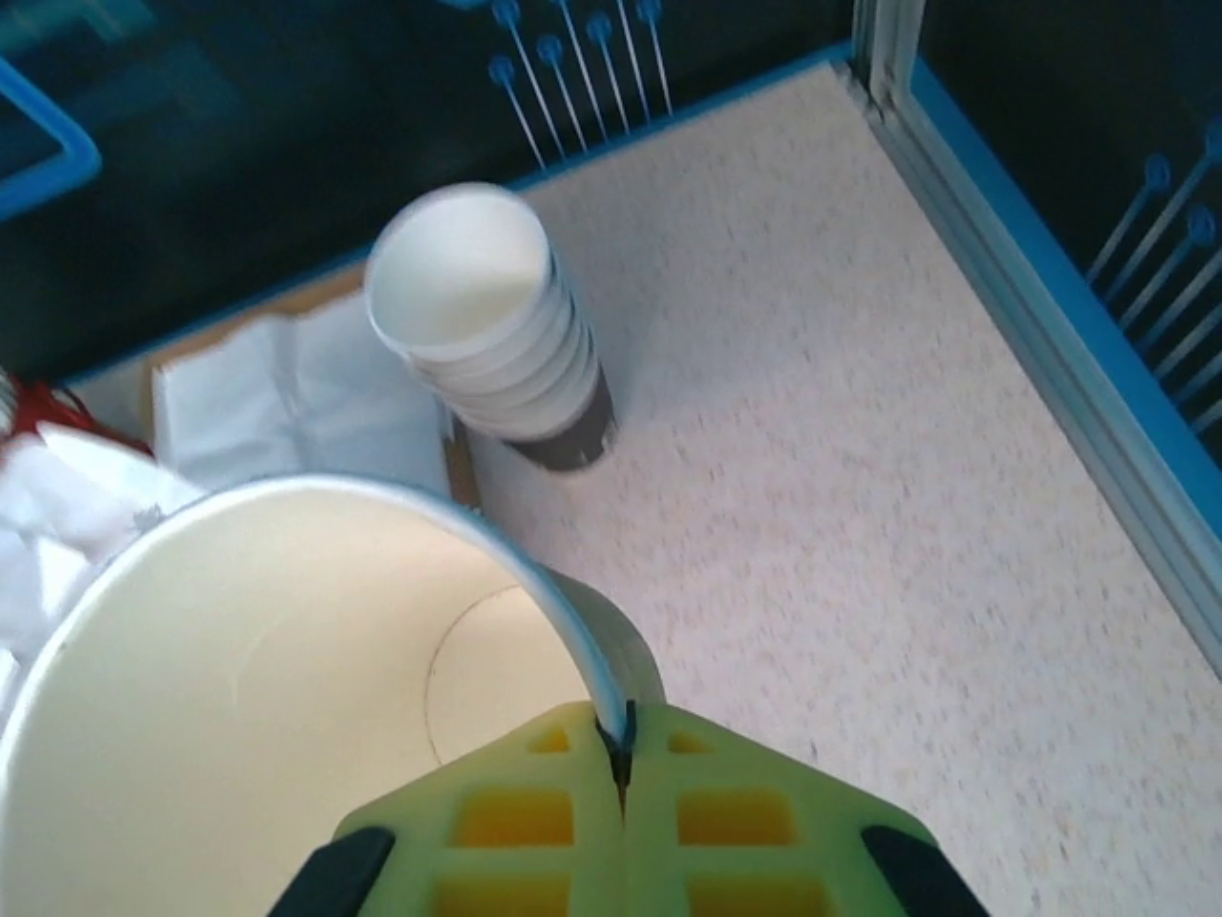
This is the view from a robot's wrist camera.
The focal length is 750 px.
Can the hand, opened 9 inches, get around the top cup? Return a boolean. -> True
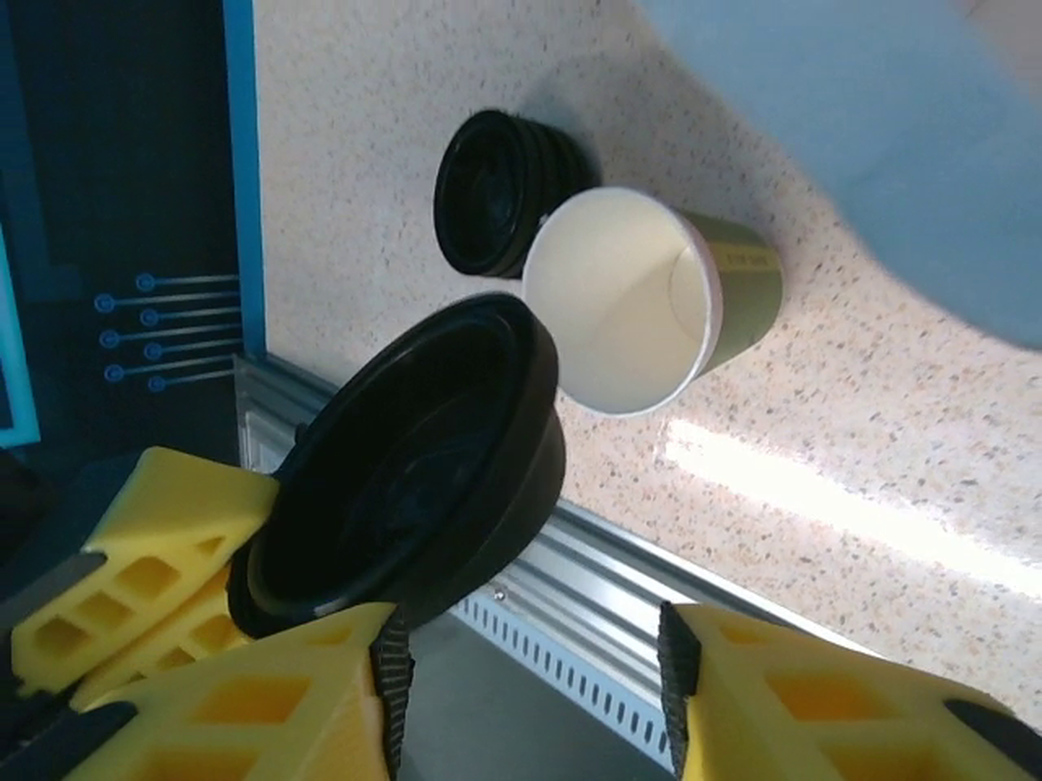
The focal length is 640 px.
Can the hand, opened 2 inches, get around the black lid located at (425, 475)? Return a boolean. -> False
